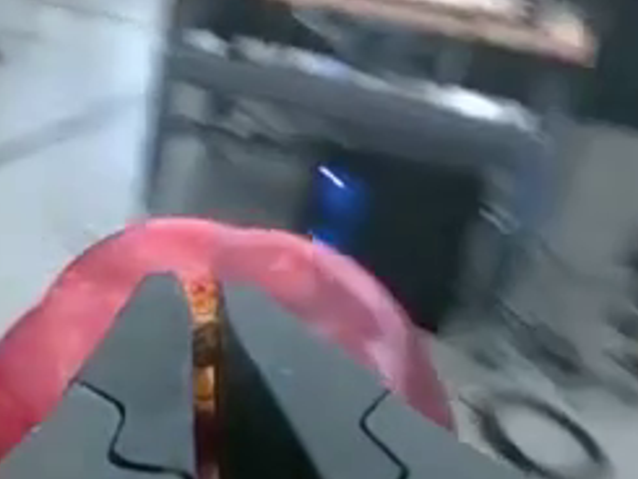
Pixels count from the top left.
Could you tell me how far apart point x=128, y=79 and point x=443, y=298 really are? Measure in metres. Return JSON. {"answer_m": 2.24}
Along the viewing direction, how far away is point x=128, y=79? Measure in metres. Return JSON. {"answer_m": 4.09}
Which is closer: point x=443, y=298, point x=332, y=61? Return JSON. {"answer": "point x=443, y=298"}
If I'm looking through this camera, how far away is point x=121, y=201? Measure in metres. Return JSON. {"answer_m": 2.85}
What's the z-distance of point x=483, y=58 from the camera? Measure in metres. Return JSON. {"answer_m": 2.69}
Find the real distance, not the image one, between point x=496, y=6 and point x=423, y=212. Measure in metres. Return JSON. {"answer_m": 0.71}
